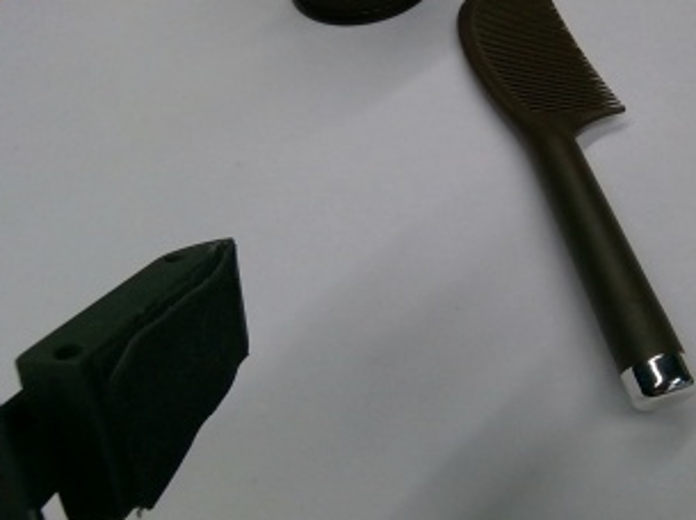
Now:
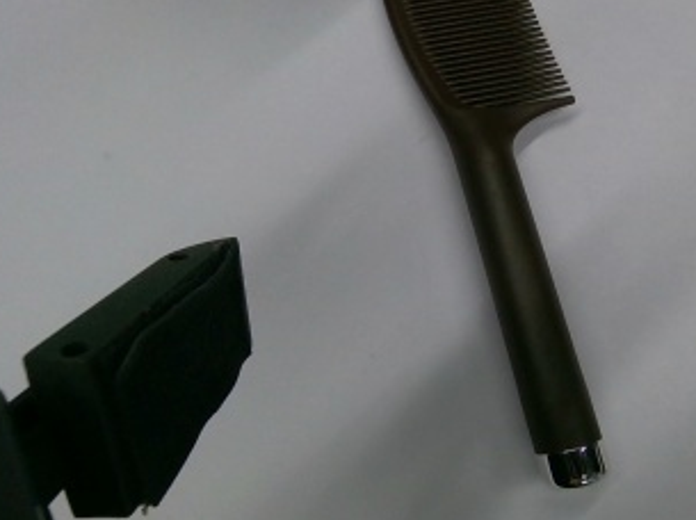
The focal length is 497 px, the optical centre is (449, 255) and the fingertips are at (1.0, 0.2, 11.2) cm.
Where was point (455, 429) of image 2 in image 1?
[537, 370]
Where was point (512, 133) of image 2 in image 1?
[576, 130]
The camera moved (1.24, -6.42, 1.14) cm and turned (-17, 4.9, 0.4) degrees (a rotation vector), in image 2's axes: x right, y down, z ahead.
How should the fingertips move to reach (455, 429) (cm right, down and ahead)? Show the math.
In image 1: (537, 370)
Lens distortion: small
With the camera's turn undone = (537, 370) rotated by (17, -4.9, -0.4) degrees = (492, 220)
Parallax in y = 220 - 429 = -209 px
Pixels from centre = 220 - 255 = -35 px
Depth = (focal length × move down - pixels from centre × move ahead) / parallax = (497 × (-6.42) - (-35) × 1.14) / (-209) = (-3190.74 - (-39.9)) / (-209) = -3150.84 / (-209) = 15.1 cm
Right of the camera = (x - centre x) × depth / focal length = (455 - 449) × 15.1 / 497 = 0.2 cm
Down from the camera = (y - centre y) × depth / focal length = (429 - 255) × 15.1 / 497 = 5.3 cm
From the fingertips = (right, down, depth) - fingertips = (0.2, 5.3, 15.1) - (1.0, 0.2, 11.2) = (-0.8, 5.1, 3.9) cm
Between the fingers? no
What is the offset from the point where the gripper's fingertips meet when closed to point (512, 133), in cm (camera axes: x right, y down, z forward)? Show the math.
In image 1: (576, 130)
Lens distortion: small
With the camera's turn undone = (576, 130) rotated by (17, -4.9, -0.4) degrees = (543, -42)
Parallax in y = -42 - 133 = -175 px
Pixels from centre = -42 - 255 = -297 px
Depth = (focal length × move down - pixels from centre × move ahead) / parallax = (497 × (-6.42) - (-297) × 1.14) / (-175) = (-3190.74 - (-338.58)) / (-175) = -2852.16 / (-175) = 16.3 cm
Right of the camera = (x - centre x) × depth / focal length = (512 - 449) × 16.3 / 497 = 2.1 cm
Down from the camera = (y - centre y) × depth / focal length = (133 - 255) × 16.3 / 497 = -4.0 cm
From the fingertips = (right, down, depth) - fingertips = (2.1, -4.0, 16.3) - (1.0, 0.2, 11.2) = (1.1, -4.2, 5.1) cm
Between the fingers? no
